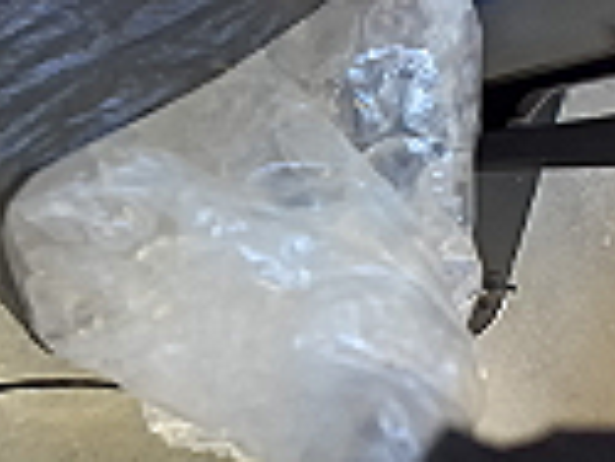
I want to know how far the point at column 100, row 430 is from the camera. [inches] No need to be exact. 26
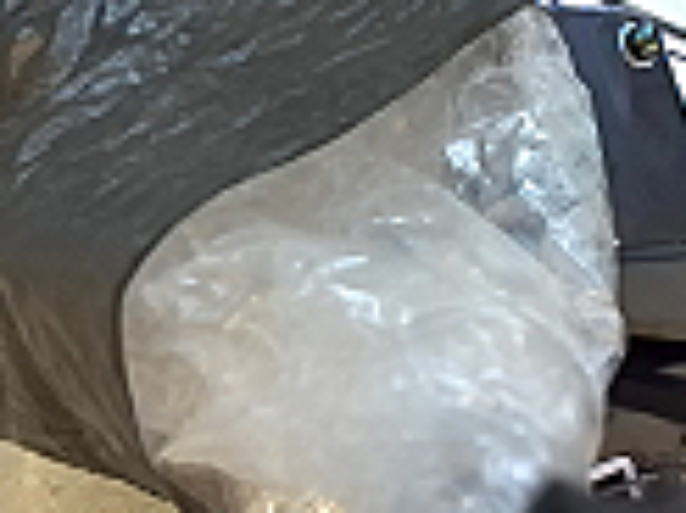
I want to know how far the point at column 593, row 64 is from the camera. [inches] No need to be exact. 21
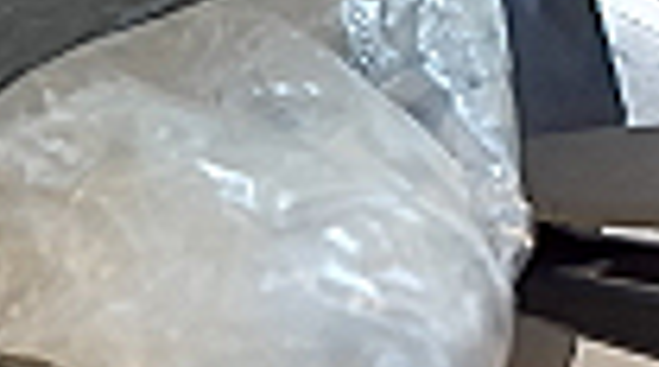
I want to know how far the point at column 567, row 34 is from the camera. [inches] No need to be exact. 23
